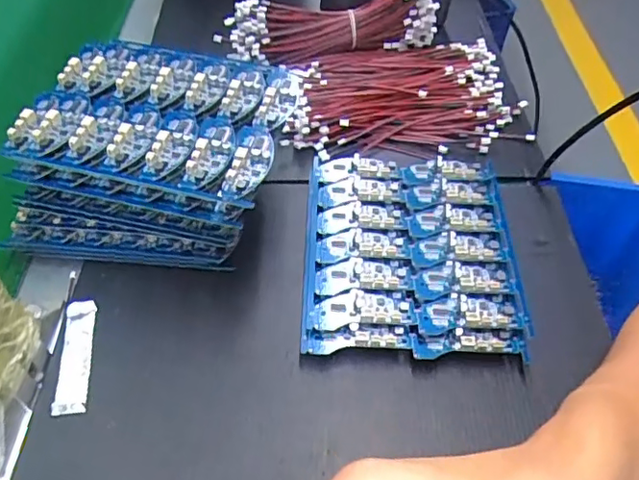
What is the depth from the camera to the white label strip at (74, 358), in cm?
36.1
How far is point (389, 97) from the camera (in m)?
0.502
